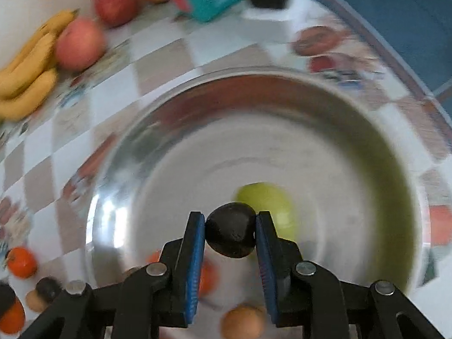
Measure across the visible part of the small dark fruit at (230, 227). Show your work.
Real size ≈ 2.7 cm
Endpoints: (230, 202), (230, 258)
Apparent size = 258 − 202 = 56 px
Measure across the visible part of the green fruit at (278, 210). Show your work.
Real size ≈ 3.9 cm
Endpoints: (246, 185), (298, 226)
Apparent size = √((298 − 246)² + (226 − 185)²) = 66 px
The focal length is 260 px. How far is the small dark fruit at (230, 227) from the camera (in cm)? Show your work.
Depth = focal length × real size ÷ apparent size = 260 × 2.7 ÷ 56 = 12.5 cm
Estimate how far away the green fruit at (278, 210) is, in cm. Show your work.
Depth = focal length × real size ÷ apparent size = 260 × 3.9 ÷ 66 = 15.4 cm
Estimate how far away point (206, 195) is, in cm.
19.4
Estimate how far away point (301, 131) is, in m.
0.188
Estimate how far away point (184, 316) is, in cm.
6.5
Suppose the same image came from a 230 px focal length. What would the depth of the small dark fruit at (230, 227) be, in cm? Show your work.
Depth = focal length × real size ÷ apparent size = 230 × 2.7 ÷ 56 = 11.1 cm
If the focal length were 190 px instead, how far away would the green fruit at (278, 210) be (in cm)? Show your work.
Depth = focal length × real size ÷ apparent size = 190 × 3.9 ÷ 66 = 11.2 cm
